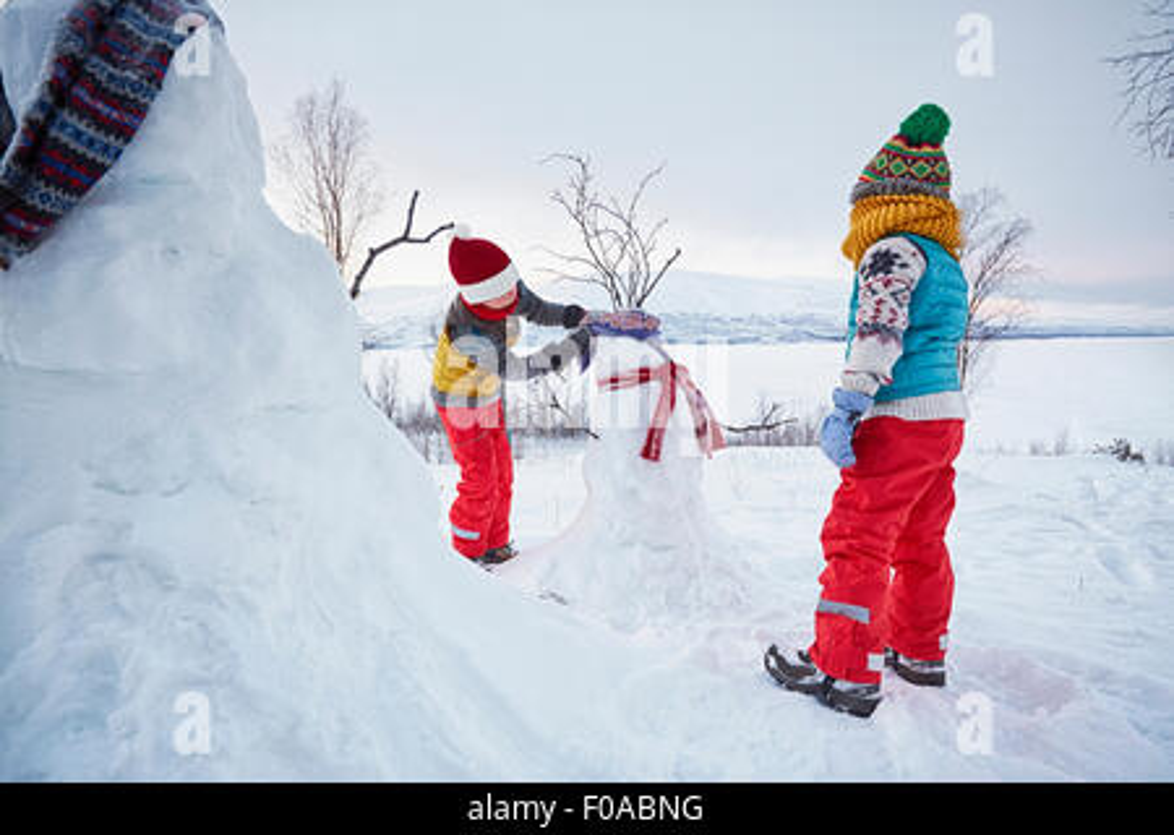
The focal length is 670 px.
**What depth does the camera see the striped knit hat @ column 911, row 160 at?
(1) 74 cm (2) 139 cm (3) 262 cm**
2

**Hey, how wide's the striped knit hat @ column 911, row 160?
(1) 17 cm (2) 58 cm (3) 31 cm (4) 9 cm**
1

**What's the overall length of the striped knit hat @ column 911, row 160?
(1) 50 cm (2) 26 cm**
2

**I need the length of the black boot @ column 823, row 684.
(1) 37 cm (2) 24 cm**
2

